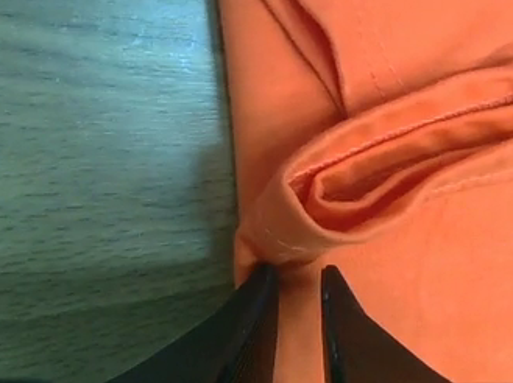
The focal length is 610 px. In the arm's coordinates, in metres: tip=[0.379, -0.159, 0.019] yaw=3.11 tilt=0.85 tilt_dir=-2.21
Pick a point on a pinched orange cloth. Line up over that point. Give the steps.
Pinched orange cloth: at (474, 13)
Where the gripper would land: (297, 271)
Gap right in the picture ≈ 0.056 m
Gap up in the picture ≈ 0.063 m
Picture right, in the arm's axes = (cos(yaw), sin(yaw)) = (cos(3.11), sin(3.11)) = (-1.000, 0.032)
Picture up, in the arm's axes = (-sin(yaw), cos(yaw)) = (-0.032, -1.000)
Move = gap right * picture right + gap up * picture up = 0.056 * (-1.000, 0.032) + 0.063 * (-0.032, -1.000) = (-0.058, -0.061) m
Goal = tip + move = (0.379, -0.159) + (-0.058, -0.061) = (0.321, -0.220) m
Distance to move = sqrt((-0.058)^2 + (-0.061)^2) = 0.084 m
Lined up before moving (within 0.02 m)? 0.084 >= 0.02, so no
